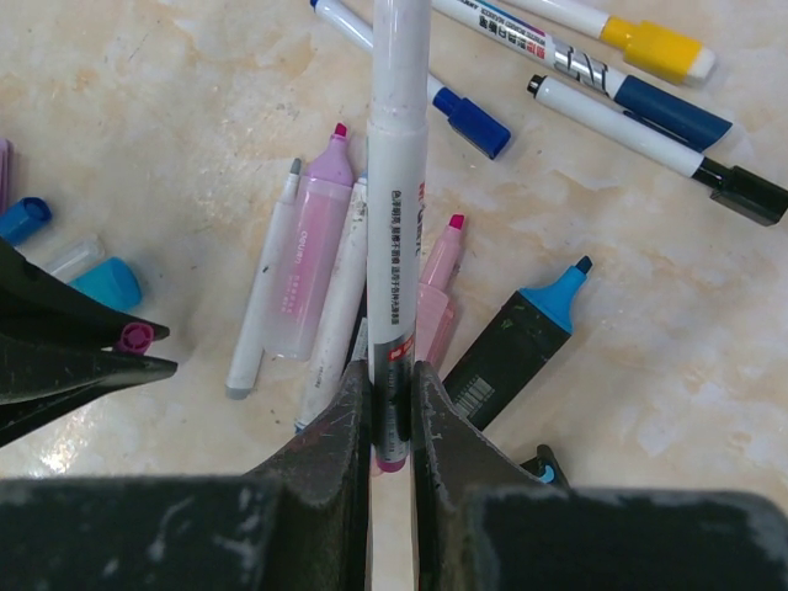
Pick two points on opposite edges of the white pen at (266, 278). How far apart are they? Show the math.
True span ≈ 11.1 cm
Edge pixels: (236, 399), (297, 160)
Span in pixels = √((297 - 236)² + (399 - 160)²) = 247 px
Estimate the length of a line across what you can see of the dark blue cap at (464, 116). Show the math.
True span ≈ 3.5 cm
Edge pixels: (437, 94), (503, 147)
Span in pixels = √((503 - 437)² + (147 - 94)²) = 85 px
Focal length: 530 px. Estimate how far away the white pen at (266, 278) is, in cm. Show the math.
Distance from the camera = focal length × true span / span in pixels = 530 × 11.1 / 247 = 23.8 cm
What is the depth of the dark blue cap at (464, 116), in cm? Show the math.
Distance from the camera = focal length × true span / span in pixels = 530 × 3.5 / 85 = 21.8 cm
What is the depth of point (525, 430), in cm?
22.4
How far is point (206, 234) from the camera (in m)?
0.251
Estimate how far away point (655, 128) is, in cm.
20.3
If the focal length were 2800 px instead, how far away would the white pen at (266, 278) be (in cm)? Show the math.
Distance from the camera = focal length × true span / span in pixels = 2800 × 11.1 / 247 = 125.8 cm
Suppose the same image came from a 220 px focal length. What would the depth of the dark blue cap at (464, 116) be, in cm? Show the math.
Distance from the camera = focal length × true span / span in pixels = 220 × 3.5 / 85 = 9.1 cm
